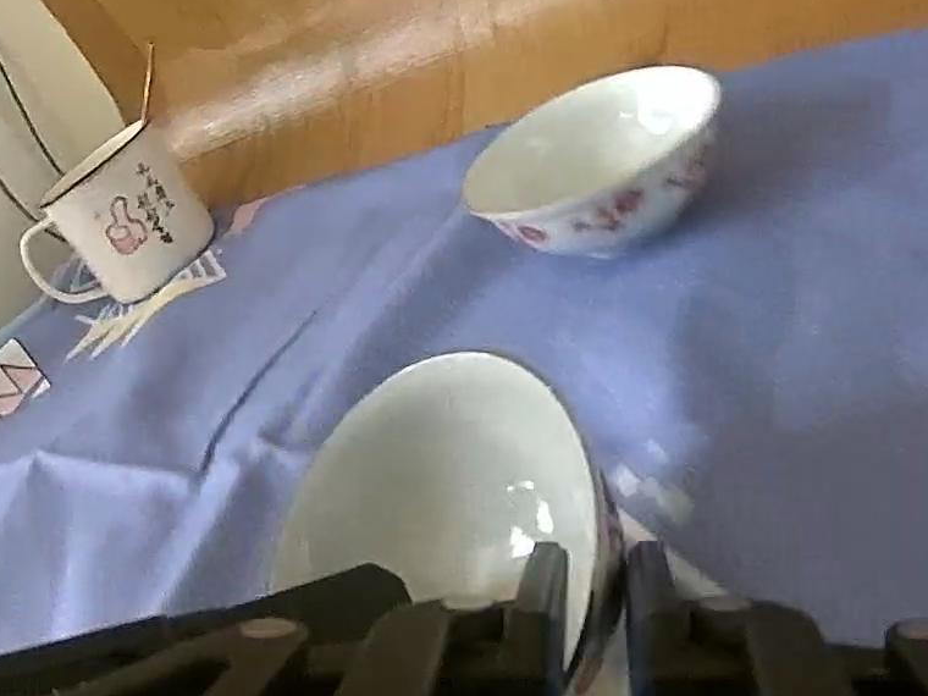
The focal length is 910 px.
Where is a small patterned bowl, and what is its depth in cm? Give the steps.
Position in the image: (579, 200)
Edge pixels: (492, 224), (719, 106)
Apparent span = √((719 − 492)² + (224 − 106)²) = 256 px
Physical span ≈ 8.2 cm
Distance from the camera = focal length × physical span / apparent span = 910 × 8.2 / 256 = 29.1 cm
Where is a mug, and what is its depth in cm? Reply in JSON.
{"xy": [125, 205], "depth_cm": 48.9}
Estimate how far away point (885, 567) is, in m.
0.176
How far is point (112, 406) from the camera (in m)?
0.390
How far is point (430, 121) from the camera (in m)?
0.504
